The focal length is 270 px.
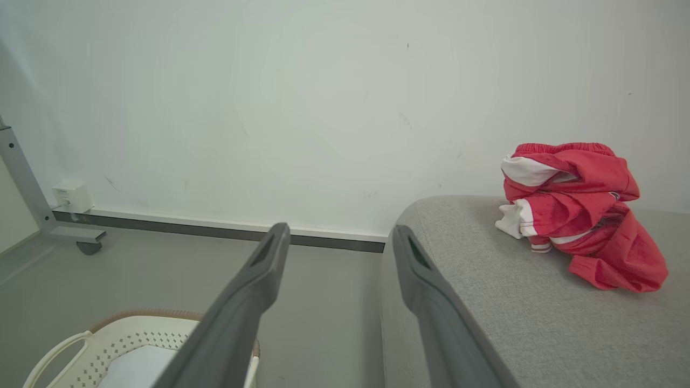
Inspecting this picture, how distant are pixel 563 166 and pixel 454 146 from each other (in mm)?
423

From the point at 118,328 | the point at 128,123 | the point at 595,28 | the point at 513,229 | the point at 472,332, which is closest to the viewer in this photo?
the point at 472,332

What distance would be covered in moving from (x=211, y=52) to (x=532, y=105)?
2.574 feet

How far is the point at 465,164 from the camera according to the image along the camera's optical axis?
2.310ft

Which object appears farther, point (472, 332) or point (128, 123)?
point (128, 123)

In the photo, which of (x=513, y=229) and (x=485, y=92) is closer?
(x=513, y=229)

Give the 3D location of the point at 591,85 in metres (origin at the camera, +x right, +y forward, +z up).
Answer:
(0.586, 0.579, 0.301)

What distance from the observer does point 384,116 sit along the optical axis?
66.0 cm

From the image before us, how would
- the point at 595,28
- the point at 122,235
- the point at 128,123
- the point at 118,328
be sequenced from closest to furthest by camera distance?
the point at 118,328, the point at 595,28, the point at 128,123, the point at 122,235

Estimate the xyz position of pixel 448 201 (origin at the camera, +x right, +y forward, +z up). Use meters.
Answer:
(0.189, 0.470, 0.023)

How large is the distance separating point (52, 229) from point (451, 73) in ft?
3.902

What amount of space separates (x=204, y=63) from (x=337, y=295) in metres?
0.674

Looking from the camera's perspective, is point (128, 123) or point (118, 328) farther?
point (128, 123)

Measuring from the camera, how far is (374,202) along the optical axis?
0.783m

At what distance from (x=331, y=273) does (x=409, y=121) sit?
0.473 metres

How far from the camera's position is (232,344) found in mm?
62

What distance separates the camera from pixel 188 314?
1.517 feet

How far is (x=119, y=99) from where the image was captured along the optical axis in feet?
2.246

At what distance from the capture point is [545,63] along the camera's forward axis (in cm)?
57.0

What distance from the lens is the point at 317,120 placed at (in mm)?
678

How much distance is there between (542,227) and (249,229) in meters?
0.774

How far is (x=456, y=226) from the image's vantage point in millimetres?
393

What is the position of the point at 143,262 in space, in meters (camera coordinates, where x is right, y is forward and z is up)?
(-0.592, 0.764, -0.143)
